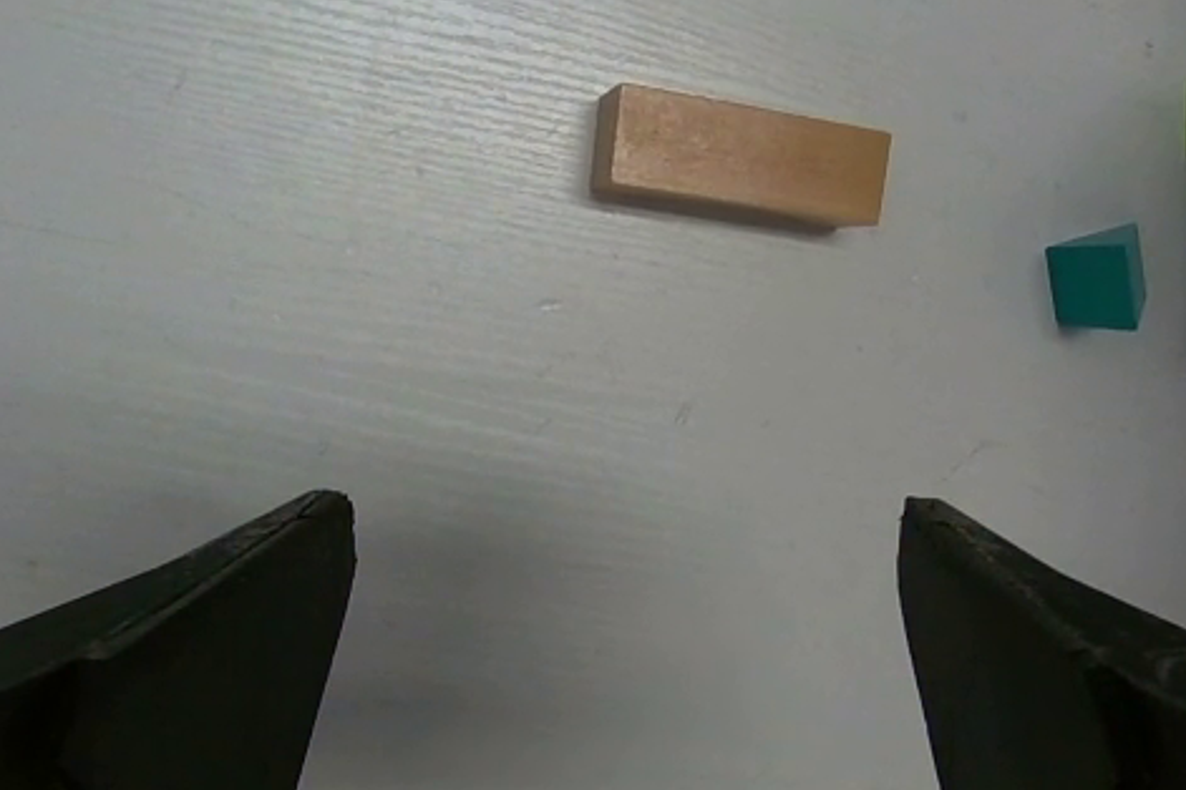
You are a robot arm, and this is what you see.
In a horizontally flipped copy of this photo, which side of the long tan block at 741,159 would the teal wedge be on: left or right?
A: left
B: right
A
Between the teal wedge and the long tan block at 741,159, which has the larger pixel column number, counting from the image's left edge: the teal wedge or the long tan block at 741,159?
A: the long tan block
B: the teal wedge
B
Plotting raw top-origin pixel (x, y) centers on a standard y-up chart, which point sits nearer the chart's top, the teal wedge or the long tan block at 741,159?
A: the long tan block
B: the teal wedge
B
